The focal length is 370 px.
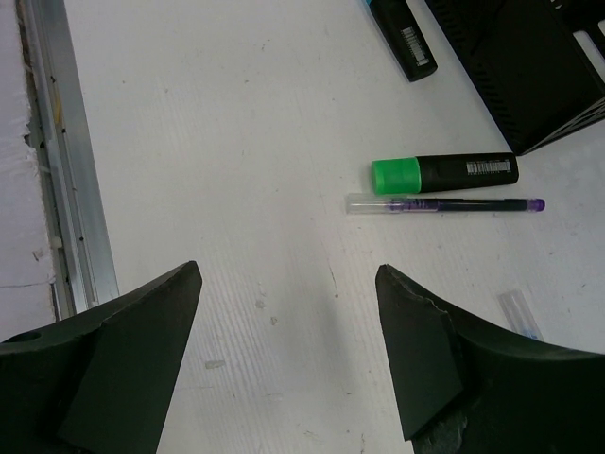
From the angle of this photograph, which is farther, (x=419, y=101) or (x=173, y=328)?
(x=419, y=101)

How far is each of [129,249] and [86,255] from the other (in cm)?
3.7

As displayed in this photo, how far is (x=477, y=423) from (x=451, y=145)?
253mm

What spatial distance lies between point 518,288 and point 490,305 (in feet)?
0.08

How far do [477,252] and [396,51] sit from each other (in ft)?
0.55

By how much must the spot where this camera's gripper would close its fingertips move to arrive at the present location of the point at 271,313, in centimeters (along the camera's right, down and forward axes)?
(-1.6, 4.1, 11.6)

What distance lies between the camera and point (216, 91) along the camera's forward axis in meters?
0.30

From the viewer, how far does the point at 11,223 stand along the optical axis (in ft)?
0.93

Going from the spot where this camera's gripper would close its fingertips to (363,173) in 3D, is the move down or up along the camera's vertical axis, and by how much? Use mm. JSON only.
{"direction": "up", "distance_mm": 61}

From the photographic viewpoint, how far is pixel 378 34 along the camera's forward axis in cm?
30.2

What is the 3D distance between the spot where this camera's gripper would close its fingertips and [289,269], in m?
0.12

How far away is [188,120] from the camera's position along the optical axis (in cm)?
29.5

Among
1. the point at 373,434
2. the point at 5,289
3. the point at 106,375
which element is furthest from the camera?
the point at 5,289

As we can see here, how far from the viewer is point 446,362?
0.08 m

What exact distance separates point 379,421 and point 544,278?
15.5 cm

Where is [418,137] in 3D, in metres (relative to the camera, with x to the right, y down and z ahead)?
(0.089, -0.073, 0.285)

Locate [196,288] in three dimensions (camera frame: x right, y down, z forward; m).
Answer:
(-0.042, 0.022, 0.146)

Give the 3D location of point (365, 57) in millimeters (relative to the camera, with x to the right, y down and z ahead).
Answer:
(51, -142, 299)

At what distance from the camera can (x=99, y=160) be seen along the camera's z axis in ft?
0.96

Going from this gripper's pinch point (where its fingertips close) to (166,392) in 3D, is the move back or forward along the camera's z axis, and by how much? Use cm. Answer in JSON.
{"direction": "back", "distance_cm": 3.5}

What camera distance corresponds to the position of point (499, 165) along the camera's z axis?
0.875ft

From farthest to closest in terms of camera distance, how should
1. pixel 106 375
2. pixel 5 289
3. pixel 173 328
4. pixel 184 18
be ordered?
1. pixel 184 18
2. pixel 5 289
3. pixel 173 328
4. pixel 106 375

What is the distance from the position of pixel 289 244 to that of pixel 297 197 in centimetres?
3.6

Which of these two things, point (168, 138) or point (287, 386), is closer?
point (287, 386)

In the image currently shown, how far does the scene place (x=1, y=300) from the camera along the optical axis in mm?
272

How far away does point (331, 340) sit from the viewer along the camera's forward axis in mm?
261

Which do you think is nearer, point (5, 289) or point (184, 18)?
point (5, 289)
